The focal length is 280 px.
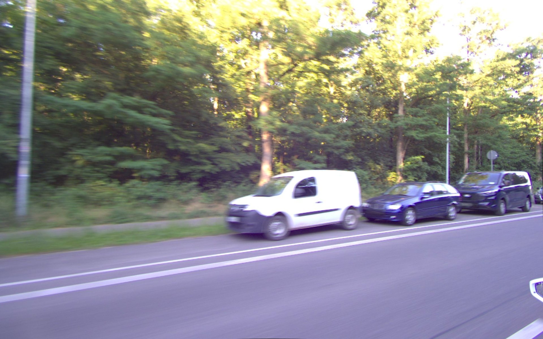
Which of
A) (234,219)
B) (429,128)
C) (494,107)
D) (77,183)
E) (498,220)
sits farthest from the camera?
(494,107)

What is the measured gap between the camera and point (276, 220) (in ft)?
23.4

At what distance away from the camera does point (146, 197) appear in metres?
11.8

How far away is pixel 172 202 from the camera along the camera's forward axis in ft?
39.1

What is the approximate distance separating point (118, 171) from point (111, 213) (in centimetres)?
470

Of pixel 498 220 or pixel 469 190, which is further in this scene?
pixel 469 190

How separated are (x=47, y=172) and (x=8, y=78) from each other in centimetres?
368

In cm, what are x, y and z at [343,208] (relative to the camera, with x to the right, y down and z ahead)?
(215, 108, 853)

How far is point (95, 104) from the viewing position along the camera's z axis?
1048 centimetres

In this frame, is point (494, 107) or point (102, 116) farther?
point (494, 107)

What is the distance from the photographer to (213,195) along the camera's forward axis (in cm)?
1346

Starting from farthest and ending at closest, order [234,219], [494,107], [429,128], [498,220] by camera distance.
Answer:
1. [494,107]
2. [429,128]
3. [498,220]
4. [234,219]

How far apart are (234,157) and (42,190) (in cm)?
785

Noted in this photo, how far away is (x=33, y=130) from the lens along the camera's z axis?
10.3 m

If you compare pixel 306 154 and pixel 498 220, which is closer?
pixel 498 220

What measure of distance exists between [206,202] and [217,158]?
2.58 meters

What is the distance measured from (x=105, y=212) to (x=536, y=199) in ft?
85.7

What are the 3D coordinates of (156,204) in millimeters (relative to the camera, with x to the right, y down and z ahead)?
(-4911, 1318, 11717)

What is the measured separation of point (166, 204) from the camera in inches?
464

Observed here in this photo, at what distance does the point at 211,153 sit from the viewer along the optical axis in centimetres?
1401

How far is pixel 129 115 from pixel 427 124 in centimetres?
1935

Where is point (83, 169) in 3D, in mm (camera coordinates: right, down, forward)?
(-7738, -98, 11305)

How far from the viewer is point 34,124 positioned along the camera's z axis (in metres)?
11.5
